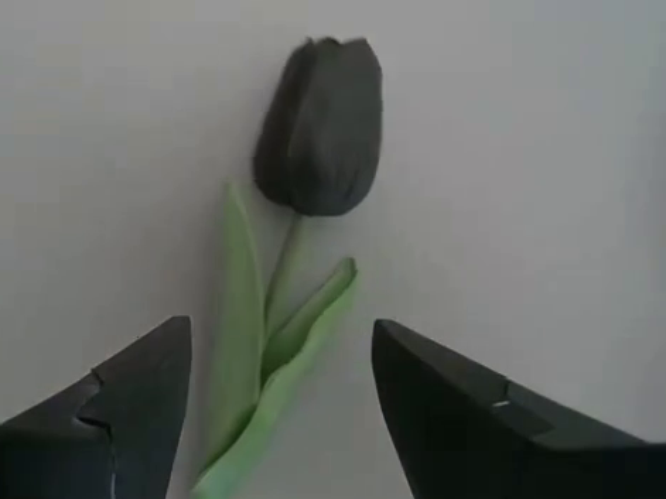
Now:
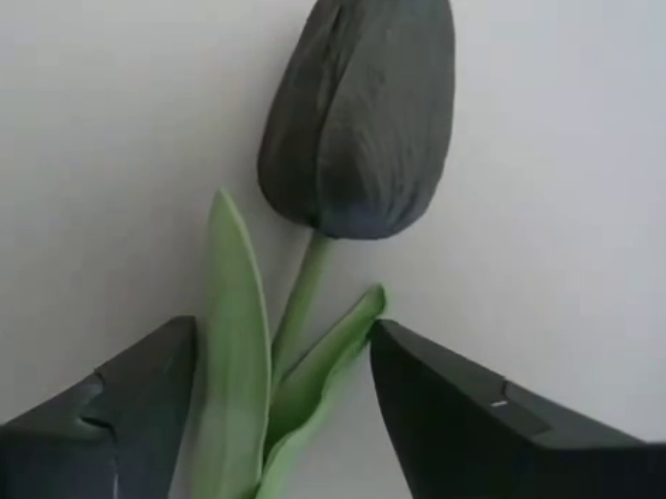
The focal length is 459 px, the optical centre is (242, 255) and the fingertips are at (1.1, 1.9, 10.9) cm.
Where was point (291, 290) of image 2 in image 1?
[279, 258]
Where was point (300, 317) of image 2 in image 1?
[282, 273]
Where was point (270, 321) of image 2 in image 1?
[263, 286]
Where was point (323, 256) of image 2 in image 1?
[300, 230]
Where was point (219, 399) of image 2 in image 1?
[223, 346]
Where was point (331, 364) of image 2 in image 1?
[316, 317]
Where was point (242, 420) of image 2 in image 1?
[241, 352]
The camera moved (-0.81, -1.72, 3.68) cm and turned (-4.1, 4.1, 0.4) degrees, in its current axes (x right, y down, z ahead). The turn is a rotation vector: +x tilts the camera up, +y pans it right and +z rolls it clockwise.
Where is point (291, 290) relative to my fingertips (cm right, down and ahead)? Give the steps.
Match in image 1: (279, 258)
Lens distortion: small
Corrected for the turn = (279, 258) rotated by (4.1, -4.1, -0.4) degrees = (246, 225)
Parallax in y = 225 - 290 = -65 px
Pixels from centre = 225 - 255 = -30 px
Depth = (focal length * move down - pixels from centre * move ahead) / parallax = (459 * (-1.72) - (-30) * 3.68) / (-65) = (-789.48 - (-110.4)) / (-65) = -679.08 / (-65) = 10.4 cm
Right of the camera = (x - centre x) * depth / focal length = (291 - 242) * 10.4 / 459 = 1.1 cm
Down from the camera = (y - centre y) * depth / focal length = (290 - 255) * 10.4 / 459 = 0.8 cm
Offset = (right, down, depth) - fingertips = (1.1, 0.8, 10.4) - (1.1, 1.9, 10.9) = (0.0, -1.1, -0.5) cm
Between the fingers? maybe
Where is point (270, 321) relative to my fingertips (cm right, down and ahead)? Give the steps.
Match in image 1: (263, 286)
Lens distortion: small
Corrected for the turn = (263, 286) rotated by (4.1, -4.1, -0.4) degrees = (230, 253)
Parallax in y = 253 - 321 = -68 px
Pixels from centre = 253 - 255 = -2 px
Depth = (focal length * move down - pixels from centre * move ahead) / parallax = (459 * (-1.72) - (-2) * 3.68) / (-68) = (-789.48 - (-7.36)) / (-68) = -782.12 / (-68) = 11.5 cm
Right of the camera = (x - centre x) * depth / focal length = (270 - 242) * 11.5 / 459 = 0.7 cm
Down from the camera = (y - centre y) * depth / focal length = (321 - 255) * 11.5 / 459 = 1.7 cm
Offset = (right, down, depth) - fingertips = (0.7, 1.7, 11.5) - (1.1, 1.9, 10.9) = (-0.4, -0.2, 0.6) cm
Between the fingers? maybe
